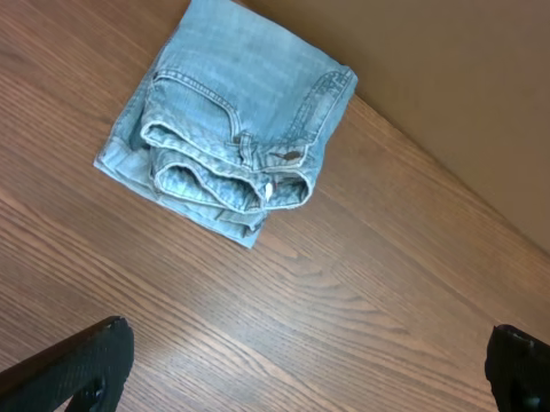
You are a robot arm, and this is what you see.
Checking: how far is the spot at <469, 248> from my camera right now? Round it. Tell me briefly.
The spot at <469, 248> sits about 0.54 metres away.

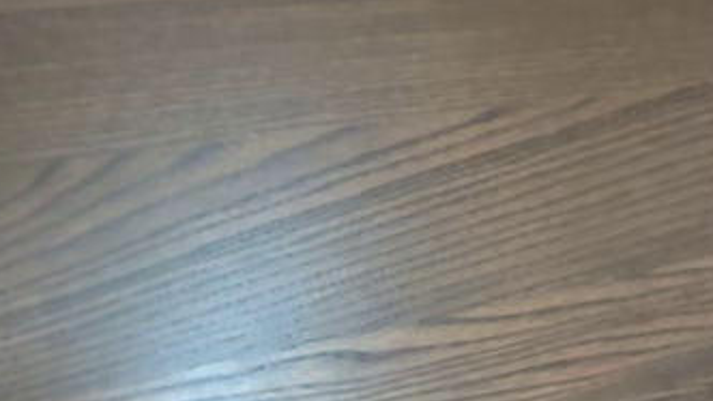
Checking: how far is the spot at <192, 93> from my camera right now? Round it. Tell me briefly.
The spot at <192, 93> sits about 0.39 metres away.

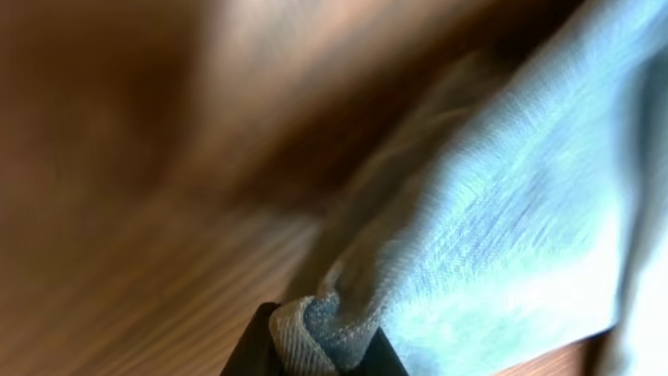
Checking: how far is the spot at <333, 149> from my camera right now? Round it. Tell me briefly.
The spot at <333, 149> sits about 0.16 metres away.

